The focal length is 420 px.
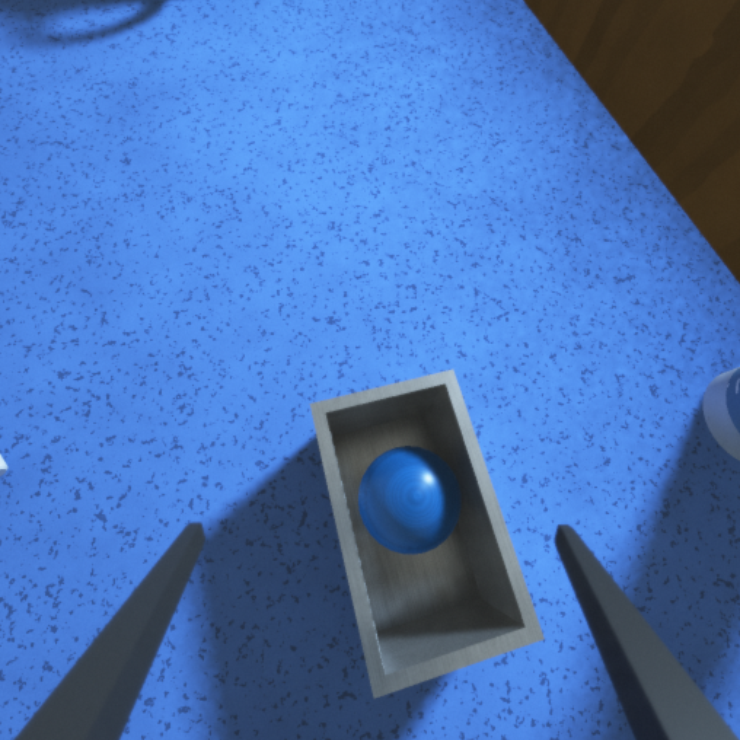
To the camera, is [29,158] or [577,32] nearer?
[29,158]

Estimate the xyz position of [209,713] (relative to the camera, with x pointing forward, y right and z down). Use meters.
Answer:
(0.173, -0.064, 0.136)

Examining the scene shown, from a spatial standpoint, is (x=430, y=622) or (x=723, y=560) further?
(x=723, y=560)

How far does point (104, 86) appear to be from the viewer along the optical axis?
0.277 metres

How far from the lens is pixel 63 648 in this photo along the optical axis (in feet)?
0.585

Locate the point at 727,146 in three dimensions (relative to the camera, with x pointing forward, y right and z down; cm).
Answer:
(46.3, 40.4, -25.2)

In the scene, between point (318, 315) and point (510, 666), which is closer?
point (510, 666)

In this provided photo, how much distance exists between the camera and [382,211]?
25.4cm

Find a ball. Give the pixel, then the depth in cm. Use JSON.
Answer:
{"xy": [410, 500], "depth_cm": 15.7}

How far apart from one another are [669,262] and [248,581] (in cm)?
28.8

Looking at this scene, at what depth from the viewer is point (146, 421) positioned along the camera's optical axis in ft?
0.685

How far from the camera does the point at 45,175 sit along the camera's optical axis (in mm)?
253

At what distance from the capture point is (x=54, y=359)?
0.713 ft

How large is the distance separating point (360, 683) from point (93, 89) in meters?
0.369

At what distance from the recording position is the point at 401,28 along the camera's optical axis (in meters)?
0.307

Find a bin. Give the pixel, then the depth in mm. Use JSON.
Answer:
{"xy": [440, 586], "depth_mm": 187}

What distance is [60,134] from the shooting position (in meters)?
0.263

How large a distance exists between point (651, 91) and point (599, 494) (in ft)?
1.885

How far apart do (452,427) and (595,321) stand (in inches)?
4.96
